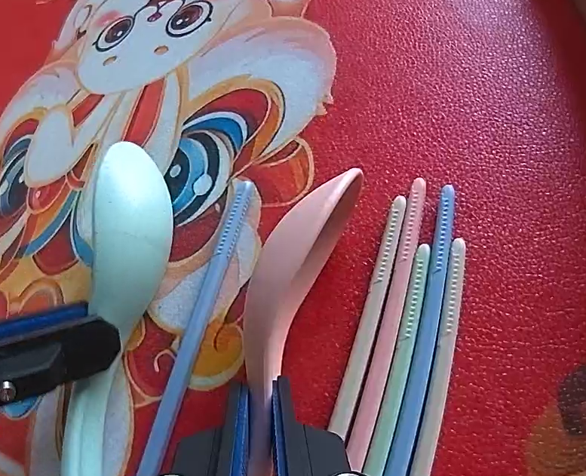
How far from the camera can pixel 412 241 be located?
5.32 inches

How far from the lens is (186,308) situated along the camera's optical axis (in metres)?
0.15

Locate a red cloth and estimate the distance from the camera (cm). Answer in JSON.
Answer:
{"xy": [529, 161], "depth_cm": 13.8}

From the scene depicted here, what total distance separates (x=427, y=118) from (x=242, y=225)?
0.247 feet

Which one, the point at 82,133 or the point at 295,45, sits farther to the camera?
the point at 82,133

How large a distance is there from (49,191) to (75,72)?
0.09m

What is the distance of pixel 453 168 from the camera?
5.72 inches

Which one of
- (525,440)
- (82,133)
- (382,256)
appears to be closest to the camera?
(525,440)

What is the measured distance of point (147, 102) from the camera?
0.20 meters

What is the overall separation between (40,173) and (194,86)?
0.09 m

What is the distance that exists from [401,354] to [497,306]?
32mm

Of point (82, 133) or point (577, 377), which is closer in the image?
point (577, 377)

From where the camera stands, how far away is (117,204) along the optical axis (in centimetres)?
13.9

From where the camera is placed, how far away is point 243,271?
153mm

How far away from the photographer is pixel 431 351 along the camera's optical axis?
121 mm

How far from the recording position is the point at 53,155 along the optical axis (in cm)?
21.3

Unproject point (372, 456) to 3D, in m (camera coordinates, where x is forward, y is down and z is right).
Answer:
(0.113, 0.057, 0.022)

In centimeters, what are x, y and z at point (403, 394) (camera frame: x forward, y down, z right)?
(11.9, 4.2, 3.1)
